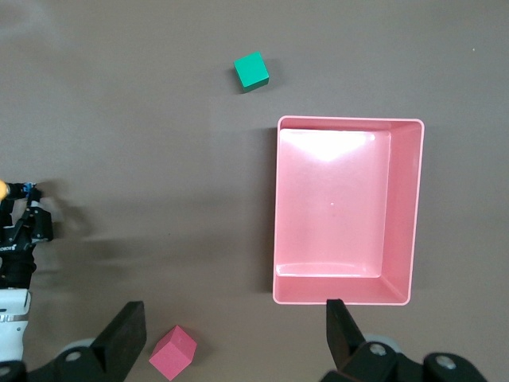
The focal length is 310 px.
For a two-finger grasp, how wide is the green cube at (x=250, y=67)? Say it as you would aloud.
five centimetres
How far do you reckon the pink bin at (x=348, y=171) is from the green cube at (x=250, y=67)? Say it as you would aloud.
twenty-seven centimetres
How far away from the viewer does the green cube at (x=250, y=67) sit? Say it as you would aloud.
fifty-five centimetres
